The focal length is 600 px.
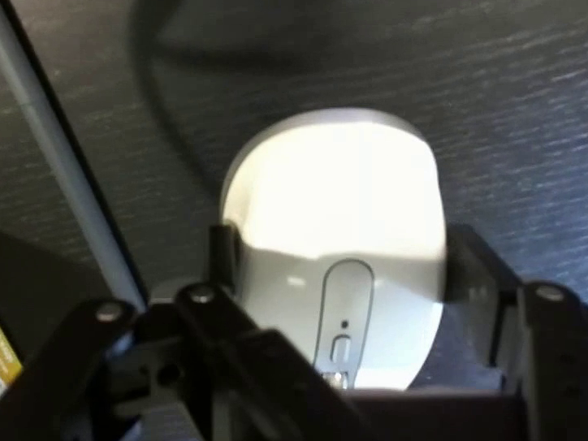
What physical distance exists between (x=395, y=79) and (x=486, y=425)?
0.367 feet

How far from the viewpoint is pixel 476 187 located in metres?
0.20

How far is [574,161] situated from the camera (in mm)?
198

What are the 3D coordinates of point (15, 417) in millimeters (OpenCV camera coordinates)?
(-41, 29, 85)

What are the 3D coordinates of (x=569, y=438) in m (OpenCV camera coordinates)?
(0.035, 0.028, 0.081)

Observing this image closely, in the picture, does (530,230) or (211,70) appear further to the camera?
(530,230)

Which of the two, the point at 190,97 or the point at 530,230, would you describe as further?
the point at 530,230

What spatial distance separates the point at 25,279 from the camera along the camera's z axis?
193mm

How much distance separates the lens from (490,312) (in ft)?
0.47

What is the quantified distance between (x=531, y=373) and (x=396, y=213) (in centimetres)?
5.9

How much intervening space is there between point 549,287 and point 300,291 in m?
0.06

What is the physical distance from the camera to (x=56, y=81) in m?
0.17

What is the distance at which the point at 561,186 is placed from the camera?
0.661 ft

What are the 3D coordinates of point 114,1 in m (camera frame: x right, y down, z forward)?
(-0.050, -0.061, 0.160)

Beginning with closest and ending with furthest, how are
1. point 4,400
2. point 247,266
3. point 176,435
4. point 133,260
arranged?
point 4,400 → point 247,266 → point 133,260 → point 176,435

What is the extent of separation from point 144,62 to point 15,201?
0.202ft

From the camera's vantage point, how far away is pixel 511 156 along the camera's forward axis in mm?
195

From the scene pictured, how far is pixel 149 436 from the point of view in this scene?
227mm

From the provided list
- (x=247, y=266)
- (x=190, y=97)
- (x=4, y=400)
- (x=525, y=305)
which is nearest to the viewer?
(x=4, y=400)

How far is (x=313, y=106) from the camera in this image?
7.08 inches

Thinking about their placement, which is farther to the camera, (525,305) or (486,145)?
(486,145)
